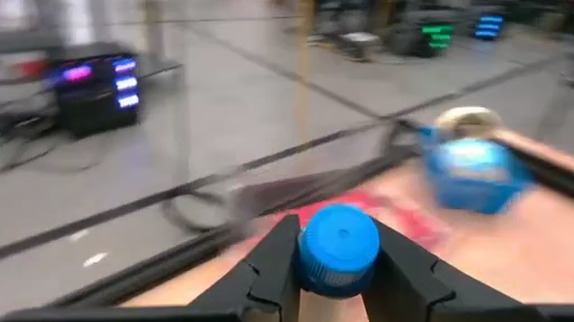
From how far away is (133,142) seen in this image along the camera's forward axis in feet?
6.87

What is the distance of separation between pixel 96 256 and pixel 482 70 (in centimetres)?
438.5

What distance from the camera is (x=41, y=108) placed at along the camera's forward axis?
2.18 meters

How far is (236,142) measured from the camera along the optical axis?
7.295 ft

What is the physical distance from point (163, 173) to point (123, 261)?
23.82 inches

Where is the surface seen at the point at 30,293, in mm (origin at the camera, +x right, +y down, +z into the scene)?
(-857, 445, 1195)

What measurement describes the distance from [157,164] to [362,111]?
1638 millimetres

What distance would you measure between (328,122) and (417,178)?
2.11 meters

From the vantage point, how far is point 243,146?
2.19 meters

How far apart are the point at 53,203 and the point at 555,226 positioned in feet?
5.86

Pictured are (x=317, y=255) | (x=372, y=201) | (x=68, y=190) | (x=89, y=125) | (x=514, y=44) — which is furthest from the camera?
(x=514, y=44)

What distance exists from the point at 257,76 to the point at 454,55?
2.86 metres

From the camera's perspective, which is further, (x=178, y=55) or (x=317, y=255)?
(x=178, y=55)

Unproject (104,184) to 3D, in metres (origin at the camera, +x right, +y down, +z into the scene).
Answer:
(-0.881, 0.113, 1.739)

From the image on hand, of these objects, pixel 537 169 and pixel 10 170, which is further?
pixel 10 170

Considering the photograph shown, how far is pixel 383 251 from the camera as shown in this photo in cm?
7.9

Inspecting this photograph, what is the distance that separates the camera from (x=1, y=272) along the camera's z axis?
125.5 cm

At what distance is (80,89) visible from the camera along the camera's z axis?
2.02 metres

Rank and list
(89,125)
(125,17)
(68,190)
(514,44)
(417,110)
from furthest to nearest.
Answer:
(514,44) > (125,17) > (417,110) > (89,125) > (68,190)

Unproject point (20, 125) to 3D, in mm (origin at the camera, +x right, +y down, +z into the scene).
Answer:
(-1506, -200, 2031)

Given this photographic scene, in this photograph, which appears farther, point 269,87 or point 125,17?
point 125,17

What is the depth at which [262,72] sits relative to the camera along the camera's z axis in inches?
134.27

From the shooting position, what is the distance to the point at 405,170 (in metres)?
0.56
